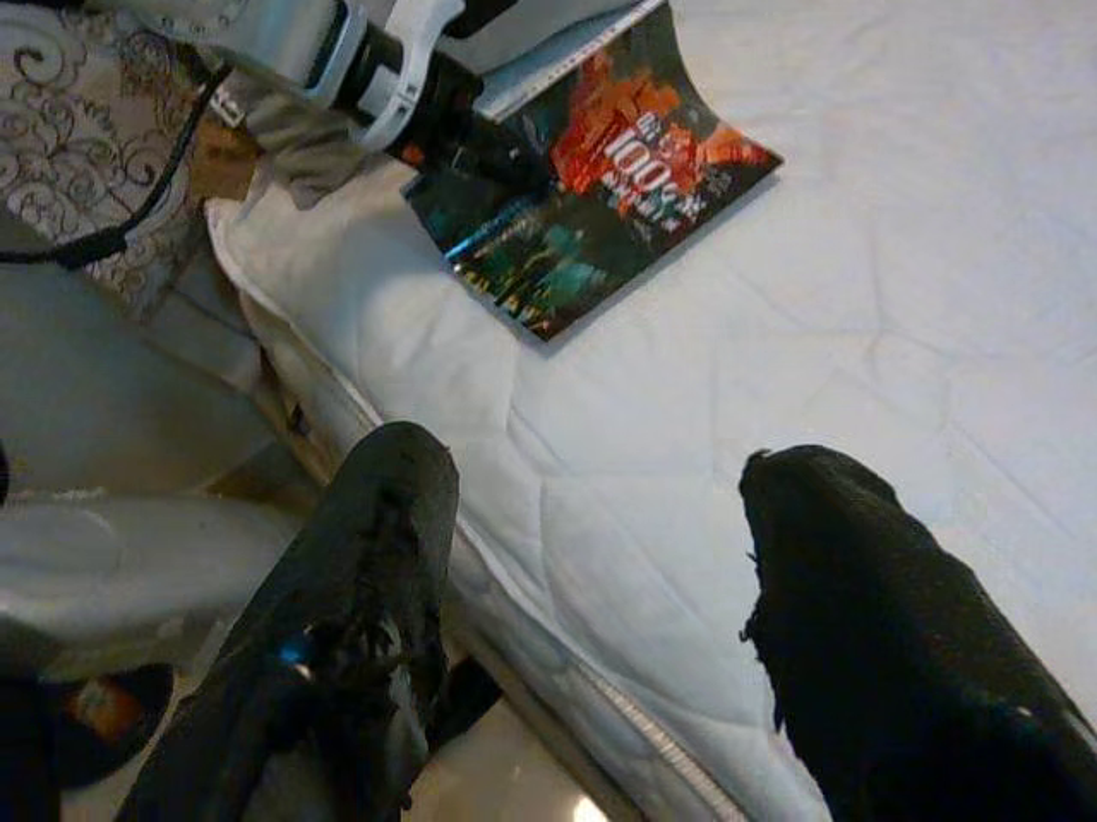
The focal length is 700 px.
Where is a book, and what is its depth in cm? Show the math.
Pixel: (648, 163)
Edges: (523, 88), (654, 261)
Apparent span = √((654 − 523)² + (261 − 88)²) = 217 px
Actual span ≈ 13.4 cm
Depth = focal length × actual span ÷ apparent span = 700 × 13.4 ÷ 217 = 43.2 cm
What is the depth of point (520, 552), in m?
0.371
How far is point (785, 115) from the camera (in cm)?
46.3
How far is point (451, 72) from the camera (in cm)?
34.9
